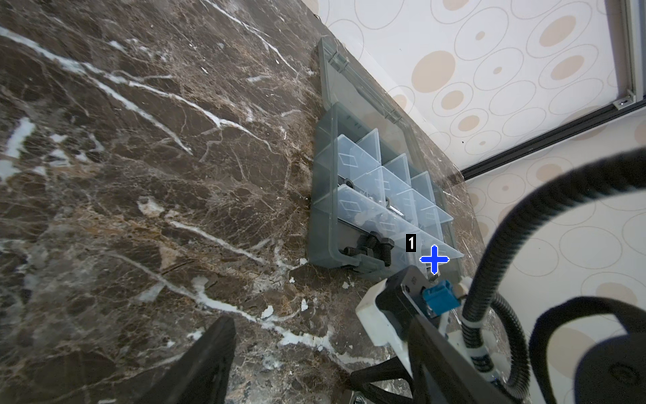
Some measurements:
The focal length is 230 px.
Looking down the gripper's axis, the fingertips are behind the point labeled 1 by 20.7 centimeters.
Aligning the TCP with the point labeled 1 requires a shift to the right.
